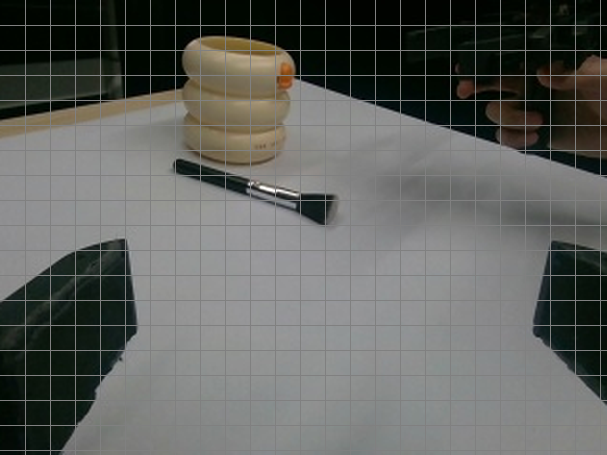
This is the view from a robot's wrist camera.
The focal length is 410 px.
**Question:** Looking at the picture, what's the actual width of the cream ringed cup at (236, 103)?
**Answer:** 97 mm.

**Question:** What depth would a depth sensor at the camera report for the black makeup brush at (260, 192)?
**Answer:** 345 mm.

